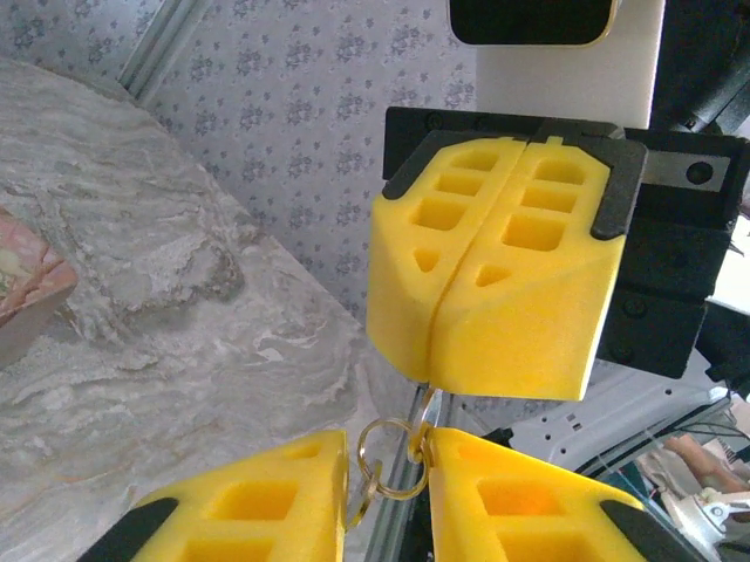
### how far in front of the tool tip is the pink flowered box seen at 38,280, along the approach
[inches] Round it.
8 inches

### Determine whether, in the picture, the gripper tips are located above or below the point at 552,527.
above

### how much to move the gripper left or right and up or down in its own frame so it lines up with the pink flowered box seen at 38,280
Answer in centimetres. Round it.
22 centimetres left, 5 centimetres down

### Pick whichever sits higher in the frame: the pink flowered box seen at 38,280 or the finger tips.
the pink flowered box seen at 38,280

